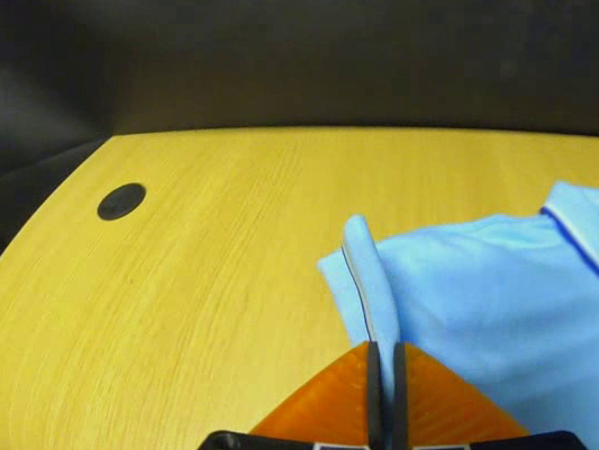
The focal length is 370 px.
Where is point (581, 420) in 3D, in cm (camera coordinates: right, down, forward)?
(11.9, 10.9, 10.4)

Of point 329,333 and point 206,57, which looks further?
point 206,57

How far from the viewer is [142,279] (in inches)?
8.86

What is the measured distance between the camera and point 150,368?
6.89 inches

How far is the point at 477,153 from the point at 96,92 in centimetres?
42.0

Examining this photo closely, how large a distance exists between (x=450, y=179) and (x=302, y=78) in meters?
0.162

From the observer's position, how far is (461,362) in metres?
0.147

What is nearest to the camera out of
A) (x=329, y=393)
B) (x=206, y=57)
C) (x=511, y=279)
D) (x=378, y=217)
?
(x=329, y=393)

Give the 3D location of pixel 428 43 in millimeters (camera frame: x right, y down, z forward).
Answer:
(95, -164, 237)

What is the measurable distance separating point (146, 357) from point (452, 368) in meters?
0.163

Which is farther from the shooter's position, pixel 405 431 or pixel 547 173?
pixel 547 173

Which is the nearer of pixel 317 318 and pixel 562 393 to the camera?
pixel 562 393

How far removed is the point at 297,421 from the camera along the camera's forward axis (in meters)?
0.090

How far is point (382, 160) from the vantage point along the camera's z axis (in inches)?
10.84

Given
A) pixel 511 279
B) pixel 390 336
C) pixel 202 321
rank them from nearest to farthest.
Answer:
pixel 390 336, pixel 511 279, pixel 202 321

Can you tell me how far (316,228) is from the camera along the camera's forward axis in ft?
0.759

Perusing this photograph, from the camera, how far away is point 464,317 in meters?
0.163

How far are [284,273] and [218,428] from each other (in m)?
0.106

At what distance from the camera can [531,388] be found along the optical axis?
0.126 metres

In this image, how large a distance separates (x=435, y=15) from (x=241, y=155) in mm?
212

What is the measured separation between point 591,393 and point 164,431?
0.689 feet

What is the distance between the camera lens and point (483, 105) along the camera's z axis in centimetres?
26.8

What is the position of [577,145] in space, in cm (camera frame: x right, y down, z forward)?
(24.9, -8.1, 24.8)
